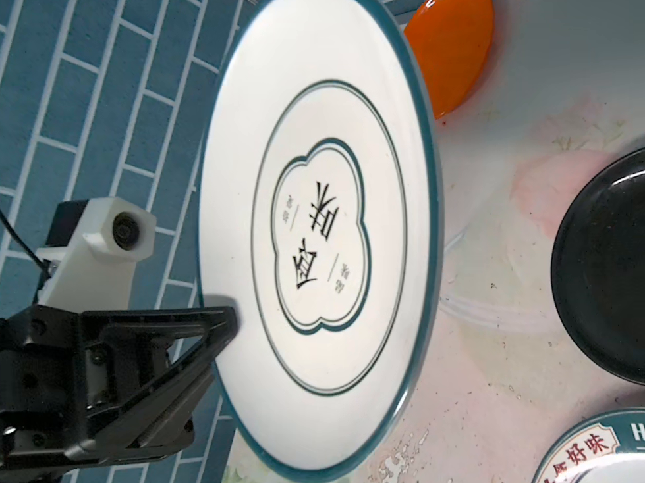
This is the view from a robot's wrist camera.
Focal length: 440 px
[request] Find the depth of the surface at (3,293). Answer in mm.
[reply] about 611 millimetres
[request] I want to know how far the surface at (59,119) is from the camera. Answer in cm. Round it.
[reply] about 61 centimetres
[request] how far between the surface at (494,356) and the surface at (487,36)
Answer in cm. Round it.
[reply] about 29 centimetres
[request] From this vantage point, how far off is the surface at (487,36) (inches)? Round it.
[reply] about 17 inches
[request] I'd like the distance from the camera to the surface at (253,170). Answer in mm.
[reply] about 229 millimetres
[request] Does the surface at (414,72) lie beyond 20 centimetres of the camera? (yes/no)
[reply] no
